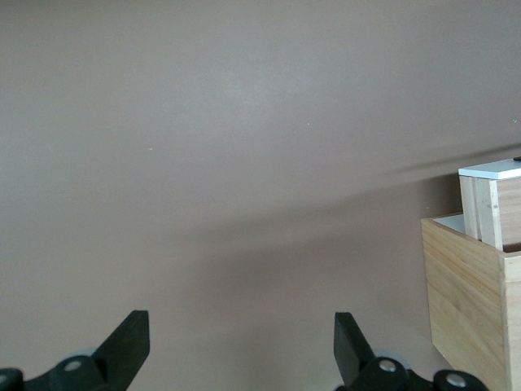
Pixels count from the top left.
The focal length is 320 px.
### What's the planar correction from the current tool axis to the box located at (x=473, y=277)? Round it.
Right: 32 cm, then down: 8 cm

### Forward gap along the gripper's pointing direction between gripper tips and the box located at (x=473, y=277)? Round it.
29 cm

